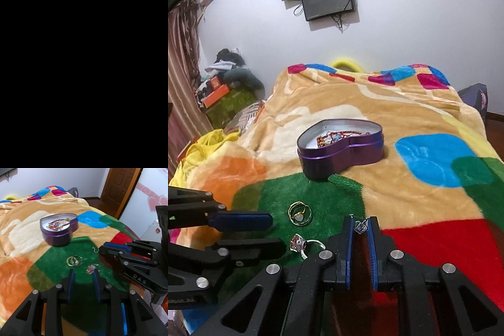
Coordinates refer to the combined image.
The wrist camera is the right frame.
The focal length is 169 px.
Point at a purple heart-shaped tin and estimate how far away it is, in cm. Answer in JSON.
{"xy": [341, 161], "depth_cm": 17.4}
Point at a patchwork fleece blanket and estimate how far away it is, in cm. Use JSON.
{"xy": [431, 131], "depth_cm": 21.9}
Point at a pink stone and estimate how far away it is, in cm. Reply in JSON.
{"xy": [298, 243], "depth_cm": 12.5}
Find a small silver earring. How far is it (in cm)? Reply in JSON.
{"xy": [360, 227], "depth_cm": 12.6}
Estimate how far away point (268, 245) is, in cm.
9.8
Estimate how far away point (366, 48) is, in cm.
104.0
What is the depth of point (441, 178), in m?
0.157
